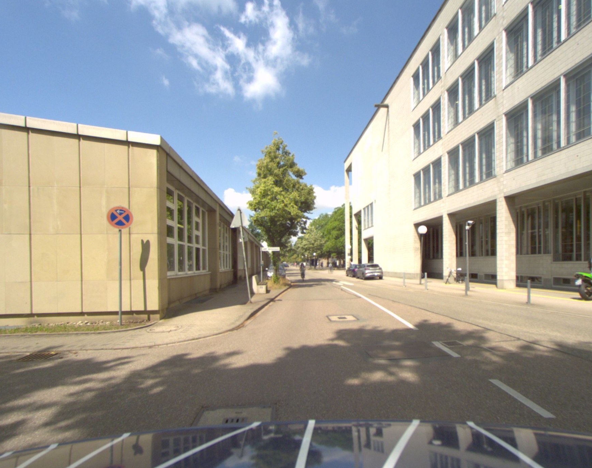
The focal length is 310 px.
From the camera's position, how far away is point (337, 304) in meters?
11.6

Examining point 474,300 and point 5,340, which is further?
point 474,300

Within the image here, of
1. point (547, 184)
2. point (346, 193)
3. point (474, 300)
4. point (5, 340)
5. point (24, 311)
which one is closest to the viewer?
point (5, 340)

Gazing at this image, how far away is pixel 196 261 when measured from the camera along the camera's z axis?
16.3m

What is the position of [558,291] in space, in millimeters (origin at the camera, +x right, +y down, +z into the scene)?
(11762, 2579, 12917)

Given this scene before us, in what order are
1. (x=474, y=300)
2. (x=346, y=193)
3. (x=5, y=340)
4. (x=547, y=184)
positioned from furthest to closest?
(x=346, y=193) > (x=547, y=184) > (x=474, y=300) > (x=5, y=340)

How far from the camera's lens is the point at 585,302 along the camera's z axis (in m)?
9.90

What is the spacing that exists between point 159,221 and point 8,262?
383 cm

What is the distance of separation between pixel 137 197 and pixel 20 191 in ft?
9.39

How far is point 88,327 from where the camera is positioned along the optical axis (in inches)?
326

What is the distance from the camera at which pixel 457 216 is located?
22.7 meters

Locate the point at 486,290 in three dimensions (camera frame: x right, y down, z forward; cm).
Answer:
(950, 280, 1457)

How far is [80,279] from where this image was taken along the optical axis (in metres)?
8.35

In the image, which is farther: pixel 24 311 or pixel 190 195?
pixel 190 195

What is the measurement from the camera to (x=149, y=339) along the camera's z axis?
7.13m

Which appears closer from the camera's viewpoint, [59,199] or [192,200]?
[59,199]

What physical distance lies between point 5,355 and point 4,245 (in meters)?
3.48

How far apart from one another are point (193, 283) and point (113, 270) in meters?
4.66

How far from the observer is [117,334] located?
741 centimetres

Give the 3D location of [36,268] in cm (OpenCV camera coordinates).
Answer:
(-669, 94, 834)

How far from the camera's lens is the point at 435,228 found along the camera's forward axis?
28.1 meters

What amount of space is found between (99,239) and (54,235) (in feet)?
3.62

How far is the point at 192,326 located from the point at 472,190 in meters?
17.0
